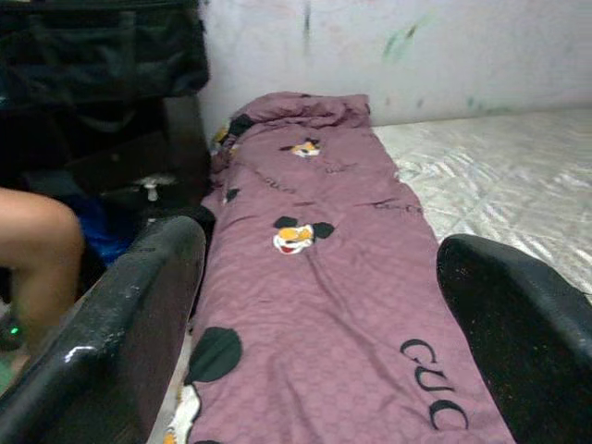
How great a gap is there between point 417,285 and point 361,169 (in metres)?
0.445

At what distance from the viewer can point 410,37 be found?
1.223 m

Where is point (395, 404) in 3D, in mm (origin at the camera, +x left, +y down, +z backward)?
(-108, 202, -416)

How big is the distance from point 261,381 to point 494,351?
16.78 inches

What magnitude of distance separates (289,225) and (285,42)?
0.724m

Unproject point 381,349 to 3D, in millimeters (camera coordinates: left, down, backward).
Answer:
(-106, 162, -480)

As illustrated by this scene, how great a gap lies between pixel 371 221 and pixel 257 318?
0.319 meters

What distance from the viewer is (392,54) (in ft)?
4.081

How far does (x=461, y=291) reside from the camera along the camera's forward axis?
9.1 centimetres

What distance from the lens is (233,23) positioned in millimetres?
1164

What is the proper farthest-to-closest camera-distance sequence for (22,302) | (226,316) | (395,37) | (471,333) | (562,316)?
(395,37) > (22,302) > (226,316) > (471,333) > (562,316)

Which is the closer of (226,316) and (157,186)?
(226,316)

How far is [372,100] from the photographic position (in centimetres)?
130.9

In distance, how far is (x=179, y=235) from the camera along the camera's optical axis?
0.285 feet

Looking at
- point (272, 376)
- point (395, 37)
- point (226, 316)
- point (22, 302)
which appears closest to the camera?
point (272, 376)

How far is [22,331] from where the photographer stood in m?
0.712

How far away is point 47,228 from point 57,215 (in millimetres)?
28

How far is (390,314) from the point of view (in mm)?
531

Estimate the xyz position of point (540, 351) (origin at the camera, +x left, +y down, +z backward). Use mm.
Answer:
(-41, 22, -64)

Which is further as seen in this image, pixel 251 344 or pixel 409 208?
pixel 409 208

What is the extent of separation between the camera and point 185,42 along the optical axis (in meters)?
0.876

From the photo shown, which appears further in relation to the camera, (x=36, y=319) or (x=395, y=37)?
(x=395, y=37)

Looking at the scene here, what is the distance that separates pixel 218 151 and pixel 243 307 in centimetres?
80.1
